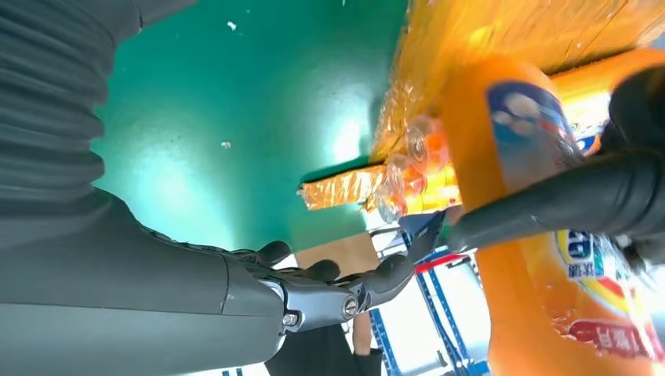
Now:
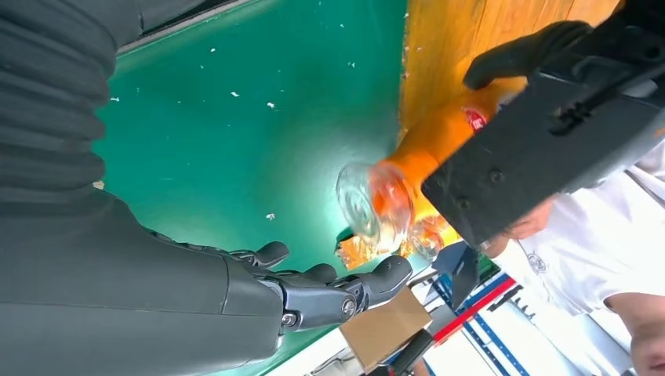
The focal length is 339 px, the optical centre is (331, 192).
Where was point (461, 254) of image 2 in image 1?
[427, 220]
